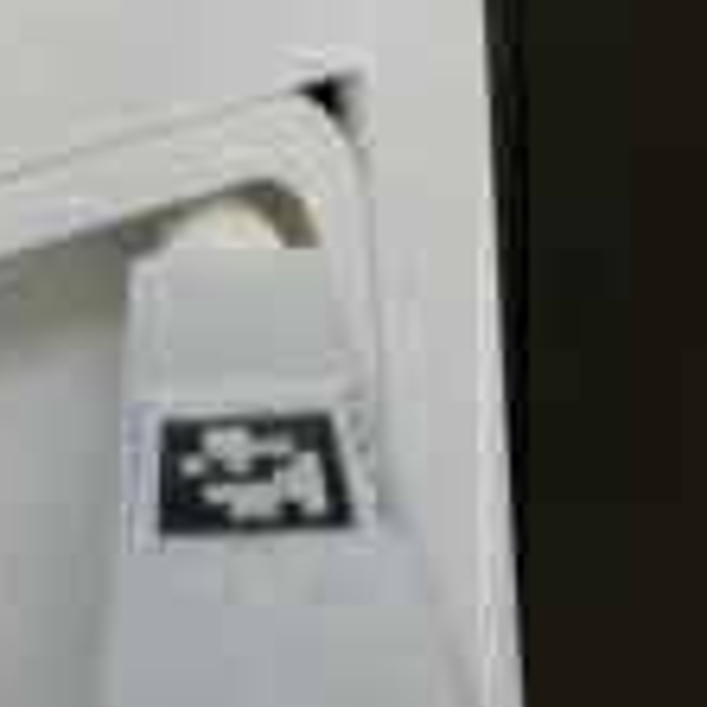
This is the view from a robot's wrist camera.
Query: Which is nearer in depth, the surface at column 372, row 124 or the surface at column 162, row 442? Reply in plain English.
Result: Looks like the surface at column 162, row 442.
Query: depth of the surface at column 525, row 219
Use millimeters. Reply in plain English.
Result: Its depth is about 203mm.
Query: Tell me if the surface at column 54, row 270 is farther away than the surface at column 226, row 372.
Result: yes
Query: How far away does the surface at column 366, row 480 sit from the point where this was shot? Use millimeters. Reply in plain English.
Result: 103mm or so.
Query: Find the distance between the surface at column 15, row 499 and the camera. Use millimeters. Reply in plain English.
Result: It's 189mm away.
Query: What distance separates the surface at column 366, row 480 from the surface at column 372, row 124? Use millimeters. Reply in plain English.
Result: It's about 68mm.
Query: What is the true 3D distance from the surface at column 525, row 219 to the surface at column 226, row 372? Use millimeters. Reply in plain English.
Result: ~101mm
